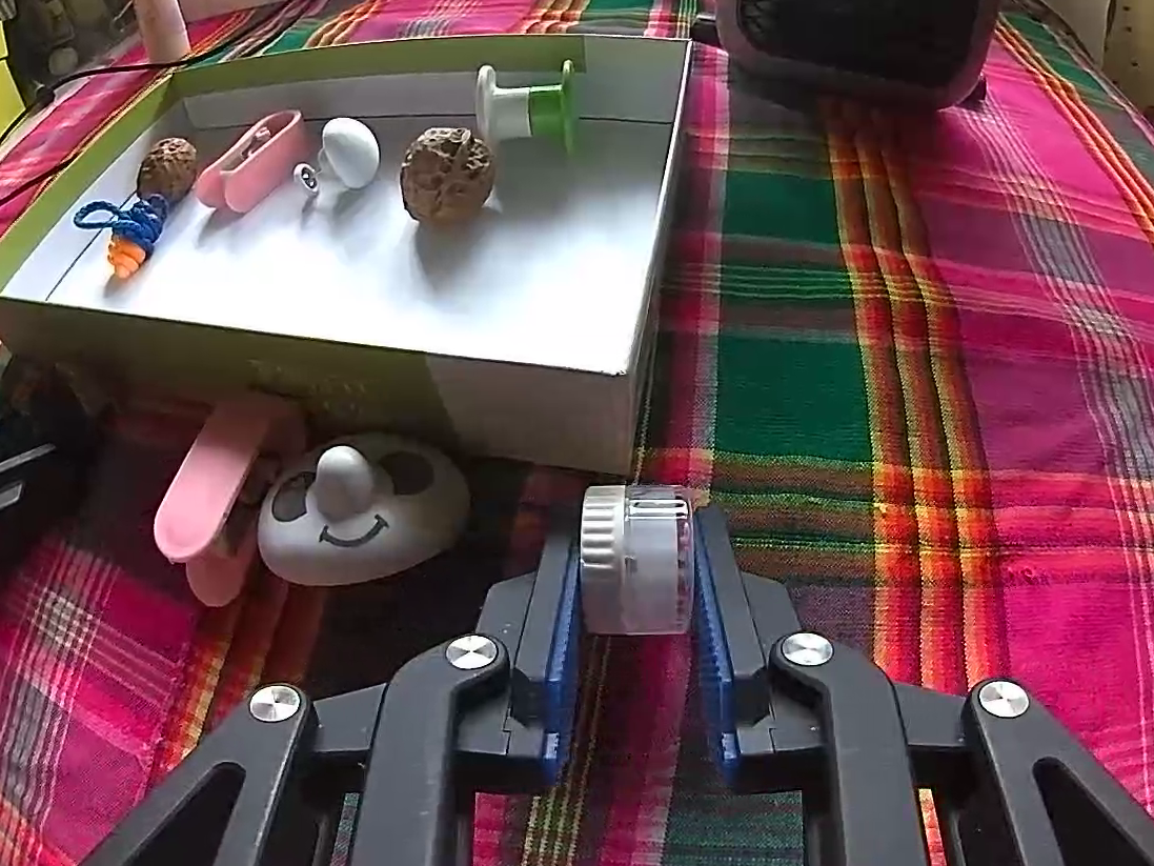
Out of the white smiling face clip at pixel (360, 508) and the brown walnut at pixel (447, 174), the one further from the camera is the brown walnut.
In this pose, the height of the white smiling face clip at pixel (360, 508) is 1 in.
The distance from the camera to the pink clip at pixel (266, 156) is 8 in.
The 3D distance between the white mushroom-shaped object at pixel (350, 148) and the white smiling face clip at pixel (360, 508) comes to 5 in.
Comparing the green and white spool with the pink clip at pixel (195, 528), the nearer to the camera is the pink clip.
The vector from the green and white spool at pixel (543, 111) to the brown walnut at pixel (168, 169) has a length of 6 in.
